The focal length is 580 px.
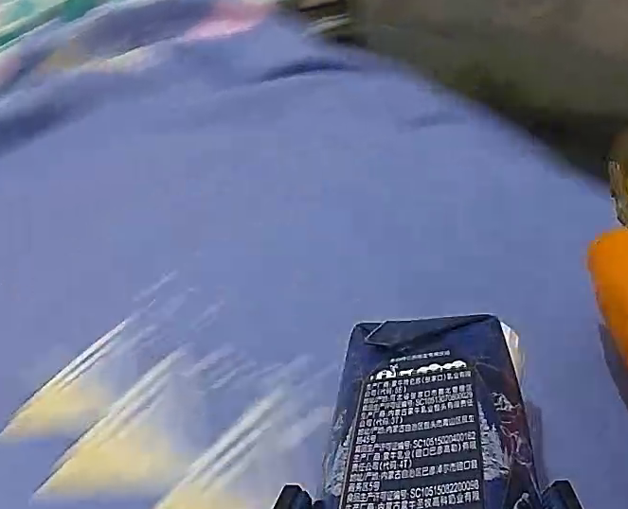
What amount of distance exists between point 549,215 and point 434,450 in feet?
0.66

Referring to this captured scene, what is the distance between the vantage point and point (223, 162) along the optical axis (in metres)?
0.33

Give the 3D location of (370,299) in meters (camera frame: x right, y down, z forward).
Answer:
(0.024, 0.019, 0.246)

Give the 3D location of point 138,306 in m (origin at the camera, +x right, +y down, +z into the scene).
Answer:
(-0.081, 0.021, 0.258)

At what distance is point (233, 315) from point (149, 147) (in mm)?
159

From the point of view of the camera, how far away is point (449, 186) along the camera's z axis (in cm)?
29.5

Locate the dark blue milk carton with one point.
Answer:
(421,483)

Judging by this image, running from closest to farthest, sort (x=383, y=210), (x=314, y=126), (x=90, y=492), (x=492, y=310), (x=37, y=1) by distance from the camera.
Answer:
(x=90, y=492) → (x=492, y=310) → (x=383, y=210) → (x=314, y=126) → (x=37, y=1)

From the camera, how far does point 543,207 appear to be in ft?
0.91

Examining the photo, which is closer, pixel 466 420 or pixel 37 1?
pixel 466 420

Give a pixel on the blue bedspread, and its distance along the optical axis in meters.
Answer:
(141, 256), 0.282 meters

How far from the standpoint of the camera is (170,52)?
1.458ft

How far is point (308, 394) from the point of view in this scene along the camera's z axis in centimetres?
21.4

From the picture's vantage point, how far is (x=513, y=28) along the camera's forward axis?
1.519 ft

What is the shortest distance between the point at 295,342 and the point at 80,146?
0.23 metres

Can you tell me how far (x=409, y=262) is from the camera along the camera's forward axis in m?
0.26

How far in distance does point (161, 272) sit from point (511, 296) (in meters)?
0.16

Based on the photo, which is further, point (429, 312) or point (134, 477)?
point (429, 312)

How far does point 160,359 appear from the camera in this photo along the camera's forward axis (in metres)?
0.23
